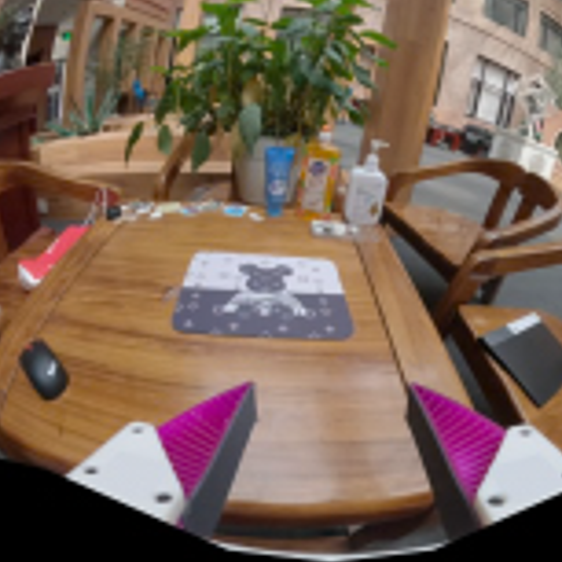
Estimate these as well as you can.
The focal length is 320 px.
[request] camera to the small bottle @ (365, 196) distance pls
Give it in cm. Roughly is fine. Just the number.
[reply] 69
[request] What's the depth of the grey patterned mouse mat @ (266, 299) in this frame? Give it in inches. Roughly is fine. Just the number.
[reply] 19
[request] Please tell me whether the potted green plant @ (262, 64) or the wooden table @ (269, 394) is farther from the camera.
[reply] potted green plant
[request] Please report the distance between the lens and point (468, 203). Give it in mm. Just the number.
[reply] 3055
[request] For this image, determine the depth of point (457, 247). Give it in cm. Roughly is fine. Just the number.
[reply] 107
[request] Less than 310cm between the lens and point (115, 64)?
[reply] no
